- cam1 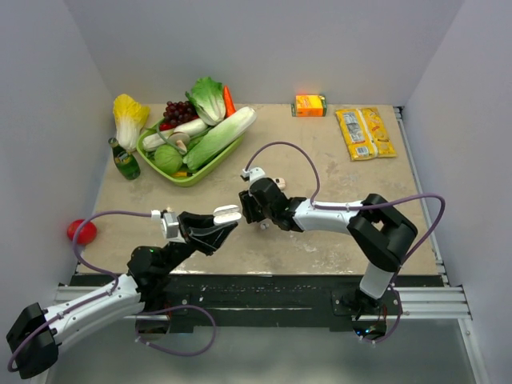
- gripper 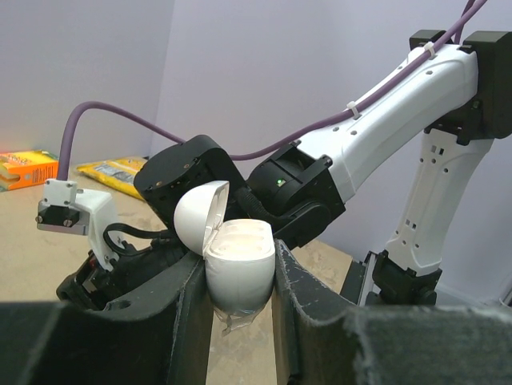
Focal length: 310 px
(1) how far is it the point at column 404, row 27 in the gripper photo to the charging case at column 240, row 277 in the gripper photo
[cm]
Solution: 74.2 centimeters
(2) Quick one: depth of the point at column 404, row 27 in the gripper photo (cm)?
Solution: 65.4 centimeters
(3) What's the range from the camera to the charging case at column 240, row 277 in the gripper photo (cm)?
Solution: 9.8 centimeters
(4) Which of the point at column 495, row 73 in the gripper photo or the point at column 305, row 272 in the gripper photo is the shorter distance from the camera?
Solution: The point at column 305, row 272 in the gripper photo
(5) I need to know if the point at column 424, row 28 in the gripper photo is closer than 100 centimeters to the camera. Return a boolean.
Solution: True
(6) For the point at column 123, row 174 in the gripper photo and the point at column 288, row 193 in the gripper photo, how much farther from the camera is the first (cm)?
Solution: 50.3 centimeters
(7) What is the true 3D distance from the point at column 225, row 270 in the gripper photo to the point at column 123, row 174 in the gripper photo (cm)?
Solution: 74.0 centimeters
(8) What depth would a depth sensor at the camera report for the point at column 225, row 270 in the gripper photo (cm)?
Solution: 9.8 centimeters
